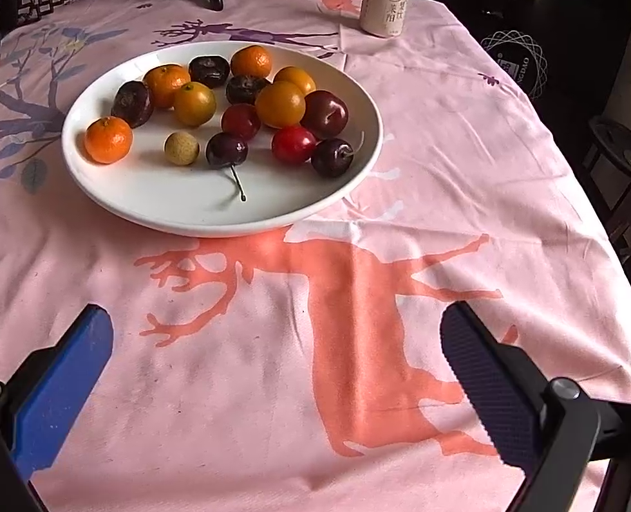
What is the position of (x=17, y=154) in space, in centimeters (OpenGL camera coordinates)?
(-26.4, 8.1, -27.0)

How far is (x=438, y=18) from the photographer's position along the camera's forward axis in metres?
0.574

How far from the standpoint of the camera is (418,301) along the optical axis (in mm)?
241

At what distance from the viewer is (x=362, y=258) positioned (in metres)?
0.256

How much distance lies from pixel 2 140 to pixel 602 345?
0.528 metres

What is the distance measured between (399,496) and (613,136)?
1414mm

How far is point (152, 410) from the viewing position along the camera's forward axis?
18.2 cm

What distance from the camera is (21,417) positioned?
0.058 metres

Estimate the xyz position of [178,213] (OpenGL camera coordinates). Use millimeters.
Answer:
(-91, 27, -252)

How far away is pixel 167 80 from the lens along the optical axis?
11.61 inches

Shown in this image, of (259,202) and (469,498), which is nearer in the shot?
(469,498)

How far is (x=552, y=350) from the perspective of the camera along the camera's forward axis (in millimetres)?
218

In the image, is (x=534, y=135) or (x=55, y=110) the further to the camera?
(x=534, y=135)

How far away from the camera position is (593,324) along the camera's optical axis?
233mm

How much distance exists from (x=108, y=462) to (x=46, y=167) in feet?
0.786

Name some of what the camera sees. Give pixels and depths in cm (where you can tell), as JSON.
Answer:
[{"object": "pale longan", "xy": [182, 148], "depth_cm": 26.7}, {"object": "white plate", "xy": [182, 212]}, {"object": "drink can", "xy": [385, 3], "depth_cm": 45.3}]

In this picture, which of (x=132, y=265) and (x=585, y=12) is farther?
(x=585, y=12)

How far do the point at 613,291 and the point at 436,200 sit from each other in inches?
6.71
